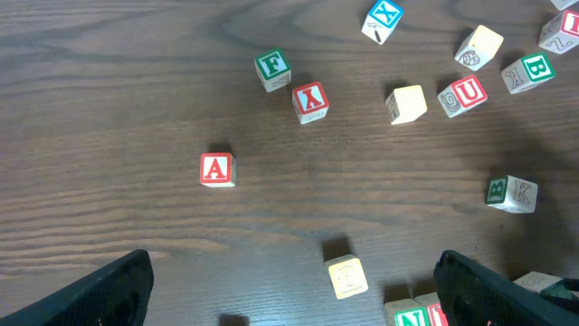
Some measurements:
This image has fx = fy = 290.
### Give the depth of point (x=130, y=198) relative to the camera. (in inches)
I'd estimate 12.2 in.

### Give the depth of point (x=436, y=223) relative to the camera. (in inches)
I'd estimate 12.2 in.

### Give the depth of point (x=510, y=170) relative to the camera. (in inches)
I'd estimate 12.6 in.

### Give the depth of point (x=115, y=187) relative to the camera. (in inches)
I'd estimate 12.2 in.

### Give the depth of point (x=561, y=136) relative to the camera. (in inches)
I'd estimate 12.9 in.

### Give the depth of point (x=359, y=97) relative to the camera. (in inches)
I'd estimate 13.2 in.

